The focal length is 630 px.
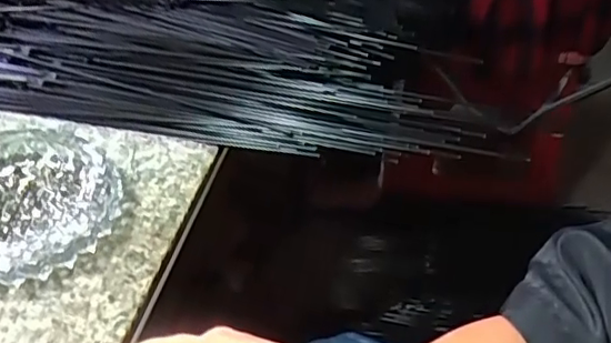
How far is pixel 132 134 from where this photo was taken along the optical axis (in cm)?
50.4

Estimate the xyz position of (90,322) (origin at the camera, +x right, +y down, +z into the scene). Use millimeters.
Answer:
(-126, 89, 381)

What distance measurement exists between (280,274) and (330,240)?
11.4 centimetres

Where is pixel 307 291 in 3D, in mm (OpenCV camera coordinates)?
(4, 230, 1218)

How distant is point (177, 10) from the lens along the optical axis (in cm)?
60.8

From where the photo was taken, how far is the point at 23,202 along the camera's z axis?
433mm

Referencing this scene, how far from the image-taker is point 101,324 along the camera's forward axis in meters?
0.380

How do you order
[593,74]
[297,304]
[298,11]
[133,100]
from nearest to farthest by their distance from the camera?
[133,100]
[298,11]
[297,304]
[593,74]

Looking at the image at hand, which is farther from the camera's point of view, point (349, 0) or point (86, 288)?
point (349, 0)

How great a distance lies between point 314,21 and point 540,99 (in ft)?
2.861

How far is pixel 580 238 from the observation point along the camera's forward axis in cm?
32.0

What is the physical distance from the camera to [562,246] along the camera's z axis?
0.324 meters

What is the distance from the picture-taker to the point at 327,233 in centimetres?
121.3

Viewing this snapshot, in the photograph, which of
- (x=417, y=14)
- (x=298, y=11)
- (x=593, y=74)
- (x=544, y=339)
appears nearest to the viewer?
(x=544, y=339)

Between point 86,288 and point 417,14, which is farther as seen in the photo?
point 417,14

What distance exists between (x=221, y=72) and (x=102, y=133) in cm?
11.3

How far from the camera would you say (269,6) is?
0.628m

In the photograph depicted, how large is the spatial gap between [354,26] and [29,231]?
34.9 centimetres

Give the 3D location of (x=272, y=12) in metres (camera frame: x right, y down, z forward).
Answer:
(-0.032, -0.156, 0.617)

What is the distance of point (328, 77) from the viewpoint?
1.747 feet

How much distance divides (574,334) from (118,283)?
0.266 meters

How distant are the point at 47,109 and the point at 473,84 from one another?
2.683ft

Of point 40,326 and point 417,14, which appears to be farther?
point 417,14
